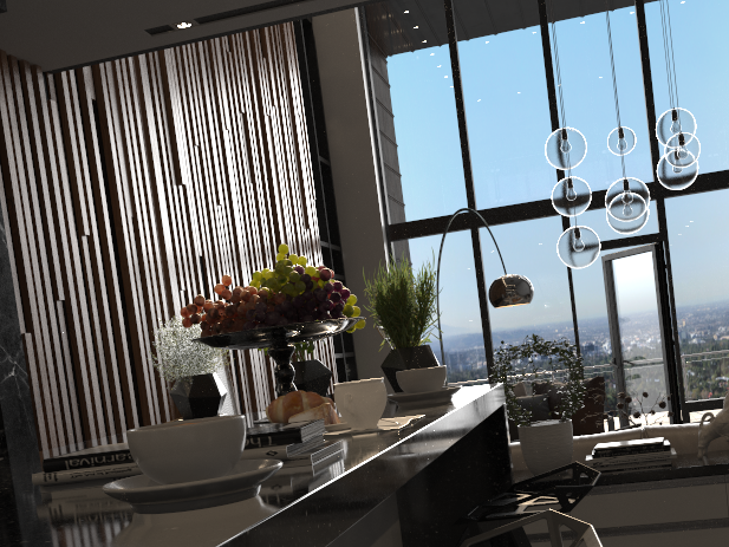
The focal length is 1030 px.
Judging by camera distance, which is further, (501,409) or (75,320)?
(75,320)

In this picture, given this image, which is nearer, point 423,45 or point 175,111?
point 175,111

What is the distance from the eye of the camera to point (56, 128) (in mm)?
4554

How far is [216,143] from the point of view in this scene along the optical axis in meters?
6.63

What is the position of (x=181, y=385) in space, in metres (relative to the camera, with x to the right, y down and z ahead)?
(-0.45, 0.27, 2.53)

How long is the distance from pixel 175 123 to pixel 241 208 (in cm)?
110

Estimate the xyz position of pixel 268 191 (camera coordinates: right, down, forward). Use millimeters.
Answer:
(-689, -571, 7599)

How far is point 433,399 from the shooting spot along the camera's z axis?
6.57ft

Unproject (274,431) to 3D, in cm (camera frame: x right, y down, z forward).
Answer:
(-10, 17, 109)

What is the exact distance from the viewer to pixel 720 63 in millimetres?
9843

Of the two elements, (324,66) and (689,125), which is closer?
(689,125)

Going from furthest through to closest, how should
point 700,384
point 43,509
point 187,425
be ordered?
point 700,384 > point 43,509 > point 187,425

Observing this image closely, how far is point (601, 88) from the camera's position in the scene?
10056 millimetres

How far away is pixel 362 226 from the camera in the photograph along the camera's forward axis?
1021 centimetres

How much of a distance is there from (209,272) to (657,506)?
3152 millimetres

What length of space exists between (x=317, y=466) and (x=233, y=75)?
630 centimetres

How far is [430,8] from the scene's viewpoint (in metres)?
10.4

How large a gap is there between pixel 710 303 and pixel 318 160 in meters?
3.86

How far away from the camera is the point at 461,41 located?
10362 millimetres

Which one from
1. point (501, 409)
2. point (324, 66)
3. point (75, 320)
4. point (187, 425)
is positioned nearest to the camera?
point (187, 425)

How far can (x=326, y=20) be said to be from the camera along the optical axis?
409 inches

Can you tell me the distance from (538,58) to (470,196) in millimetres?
1406

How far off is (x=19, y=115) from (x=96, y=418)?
1285 mm
